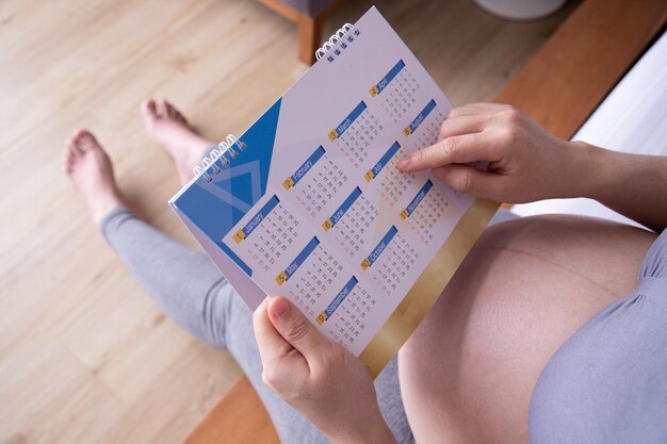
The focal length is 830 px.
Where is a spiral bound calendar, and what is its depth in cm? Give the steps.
Pixel: (339, 196)
Edge pixels: (329, 336), (361, 17)
Span in the image = √((361 − 329)² + (336 − 17)²) = 321 px
Actual span ≈ 25.5 cm
Distance = focal length × actual span ÷ span in the image = 830 × 25.5 ÷ 321 = 65.9 cm
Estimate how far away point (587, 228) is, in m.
0.763
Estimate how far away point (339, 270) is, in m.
0.651
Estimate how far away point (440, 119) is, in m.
0.732
